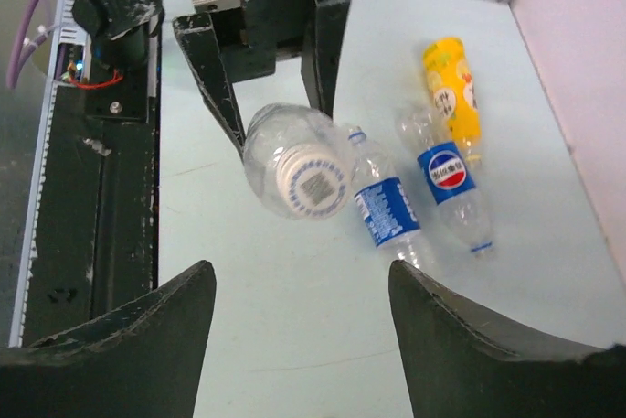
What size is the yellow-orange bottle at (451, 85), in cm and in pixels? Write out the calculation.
Physical span: about 20.9 cm
Edges: (438, 41), (475, 166)
Span in pixels = sqrt((475 - 438)^2 + (166 - 41)^2) = 130 px
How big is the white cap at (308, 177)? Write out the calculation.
Physical span: about 3.3 cm
Edges: (285, 154), (339, 208)
Span in pixels = sqrt((339 - 285)^2 + (208 - 154)^2) = 76 px
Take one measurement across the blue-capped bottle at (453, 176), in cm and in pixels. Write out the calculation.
Physical span: about 5.5 cm
Edges: (430, 188), (467, 170)
Span in pixels = sqrt((467 - 430)^2 + (188 - 170)^2) = 41 px
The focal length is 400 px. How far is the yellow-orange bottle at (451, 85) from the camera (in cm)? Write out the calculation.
Distance from the camera = focal length * physical span / span in pixels = 400 * 20.9 / 130 = 64.3 cm
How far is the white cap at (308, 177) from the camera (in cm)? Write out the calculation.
Distance from the camera = focal length * physical span / span in pixels = 400 * 3.3 / 76 = 17.4 cm
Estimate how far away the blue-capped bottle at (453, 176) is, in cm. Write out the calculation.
Distance from the camera = focal length * physical span / span in pixels = 400 * 5.5 / 41 = 53.7 cm
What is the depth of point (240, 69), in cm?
28.9
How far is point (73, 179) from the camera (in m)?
0.447
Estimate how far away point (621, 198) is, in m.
0.644
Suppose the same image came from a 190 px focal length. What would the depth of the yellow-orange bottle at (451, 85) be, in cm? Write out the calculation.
Distance from the camera = focal length * physical span / span in pixels = 190 * 20.9 / 130 = 30.5 cm
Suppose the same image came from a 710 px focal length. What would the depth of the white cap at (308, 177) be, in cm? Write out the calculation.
Distance from the camera = focal length * physical span / span in pixels = 710 * 3.3 / 76 = 30.8 cm
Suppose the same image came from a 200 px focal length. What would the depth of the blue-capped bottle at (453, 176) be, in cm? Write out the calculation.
Distance from the camera = focal length * physical span / span in pixels = 200 * 5.5 / 41 = 26.8 cm
